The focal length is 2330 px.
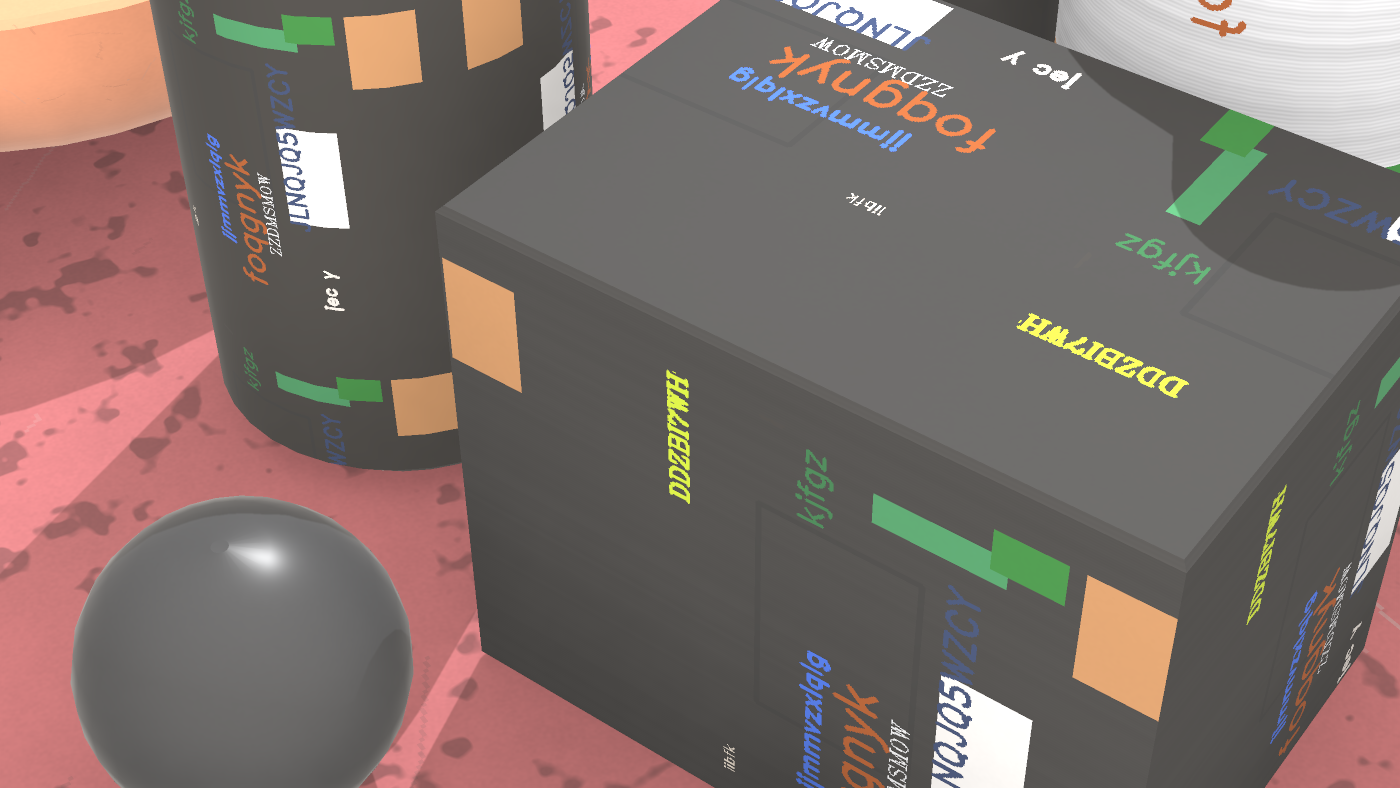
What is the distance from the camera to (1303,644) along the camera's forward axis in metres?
0.290

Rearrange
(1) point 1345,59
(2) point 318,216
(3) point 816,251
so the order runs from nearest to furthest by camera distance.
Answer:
(3) point 816,251
(1) point 1345,59
(2) point 318,216

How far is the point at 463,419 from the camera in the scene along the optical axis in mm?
296

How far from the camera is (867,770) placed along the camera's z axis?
284mm

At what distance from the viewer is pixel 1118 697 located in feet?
0.810

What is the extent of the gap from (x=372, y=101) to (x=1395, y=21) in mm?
130

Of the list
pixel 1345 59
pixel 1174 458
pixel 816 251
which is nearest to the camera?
pixel 1174 458

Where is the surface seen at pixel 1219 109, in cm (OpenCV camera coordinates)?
(6.4, -3.5, 28.7)

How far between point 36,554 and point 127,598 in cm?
6.6

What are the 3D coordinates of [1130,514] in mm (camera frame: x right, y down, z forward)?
(43, 12, 235)

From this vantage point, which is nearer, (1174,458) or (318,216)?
(1174,458)

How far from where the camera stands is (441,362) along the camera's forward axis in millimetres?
334

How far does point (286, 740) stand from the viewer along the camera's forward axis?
27.9cm

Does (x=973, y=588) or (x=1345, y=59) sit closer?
(x=973, y=588)

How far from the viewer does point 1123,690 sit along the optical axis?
9.68 inches

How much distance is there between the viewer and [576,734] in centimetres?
31.6

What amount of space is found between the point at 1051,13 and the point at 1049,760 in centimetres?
13.0

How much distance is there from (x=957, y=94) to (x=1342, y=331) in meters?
0.060

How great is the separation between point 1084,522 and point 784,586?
0.049 metres

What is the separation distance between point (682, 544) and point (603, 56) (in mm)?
177

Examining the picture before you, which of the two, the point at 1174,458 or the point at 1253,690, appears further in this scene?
the point at 1253,690

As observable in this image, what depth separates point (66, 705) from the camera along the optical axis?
321 millimetres

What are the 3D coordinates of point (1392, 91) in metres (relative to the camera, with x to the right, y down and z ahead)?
(0.089, -0.039, 0.299)
